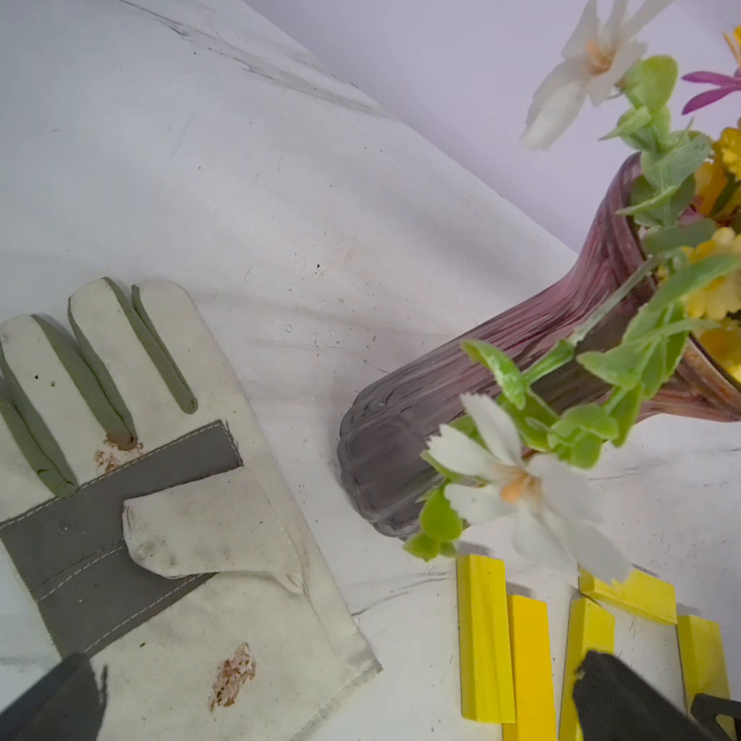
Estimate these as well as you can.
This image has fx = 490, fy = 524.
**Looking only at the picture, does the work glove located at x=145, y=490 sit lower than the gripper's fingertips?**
no

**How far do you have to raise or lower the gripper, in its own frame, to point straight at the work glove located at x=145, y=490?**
2.7 inches down

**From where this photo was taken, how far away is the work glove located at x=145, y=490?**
10.3 inches

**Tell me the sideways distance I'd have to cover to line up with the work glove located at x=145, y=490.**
4.2 inches left

